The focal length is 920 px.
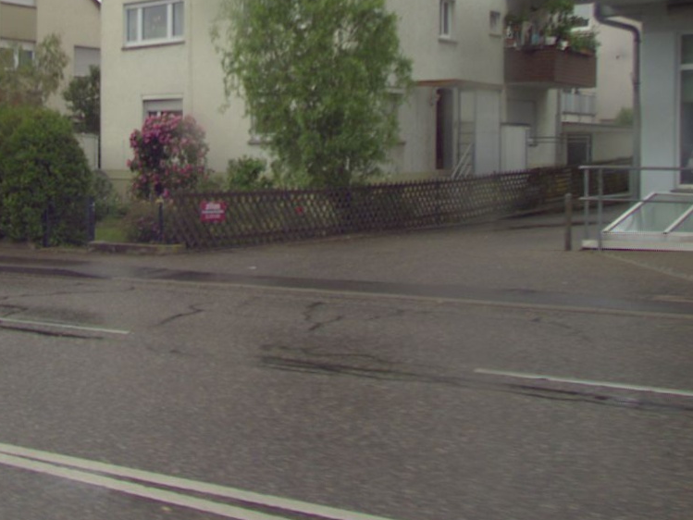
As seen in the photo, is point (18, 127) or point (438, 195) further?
point (438, 195)

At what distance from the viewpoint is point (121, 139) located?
27.3 metres

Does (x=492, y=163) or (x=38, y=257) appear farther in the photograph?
(x=492, y=163)

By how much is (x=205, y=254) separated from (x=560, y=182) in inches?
588

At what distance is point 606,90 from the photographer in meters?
44.5

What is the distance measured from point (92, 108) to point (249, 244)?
612 inches

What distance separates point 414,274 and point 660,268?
2.82 m

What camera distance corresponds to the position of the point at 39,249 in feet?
50.3

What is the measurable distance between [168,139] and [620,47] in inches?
1061

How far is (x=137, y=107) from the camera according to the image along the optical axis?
26900 mm

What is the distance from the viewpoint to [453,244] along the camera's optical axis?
50.5 feet

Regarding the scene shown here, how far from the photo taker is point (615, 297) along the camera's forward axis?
33.6ft

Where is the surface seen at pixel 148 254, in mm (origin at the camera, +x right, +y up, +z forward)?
(-3049, 48, 14165)

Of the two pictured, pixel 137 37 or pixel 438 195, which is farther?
pixel 137 37

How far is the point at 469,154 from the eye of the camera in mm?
27976

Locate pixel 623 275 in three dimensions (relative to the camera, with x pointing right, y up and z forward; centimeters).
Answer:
(307, -13, 1168)

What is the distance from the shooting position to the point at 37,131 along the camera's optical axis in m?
15.1

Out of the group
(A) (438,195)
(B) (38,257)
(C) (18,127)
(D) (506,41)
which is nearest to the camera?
(B) (38,257)

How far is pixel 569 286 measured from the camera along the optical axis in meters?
11.0

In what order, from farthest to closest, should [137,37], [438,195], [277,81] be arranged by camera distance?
[137,37]
[438,195]
[277,81]

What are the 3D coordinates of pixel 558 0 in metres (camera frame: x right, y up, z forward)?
(6.26, 7.66, 29.33)

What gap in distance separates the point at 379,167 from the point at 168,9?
410 inches

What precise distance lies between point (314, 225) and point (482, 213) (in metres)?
6.80
